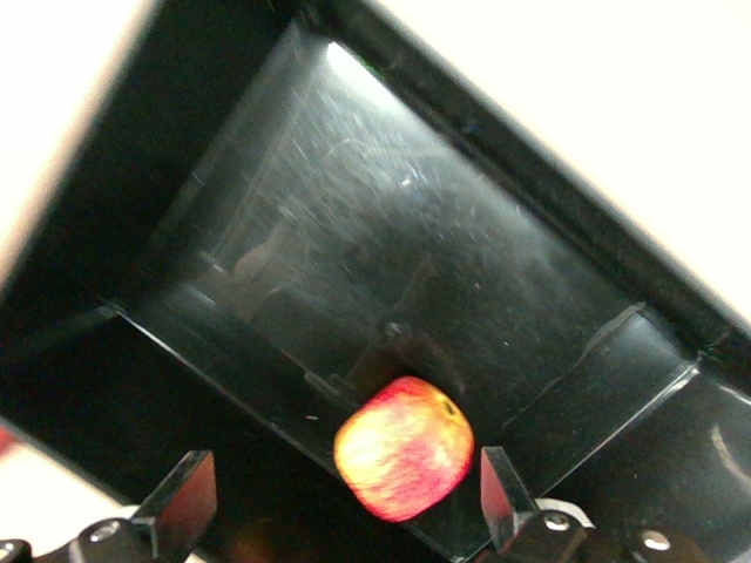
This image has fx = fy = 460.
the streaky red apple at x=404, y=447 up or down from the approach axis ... down
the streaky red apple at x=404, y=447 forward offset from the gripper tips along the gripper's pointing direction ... 7.6 centimetres
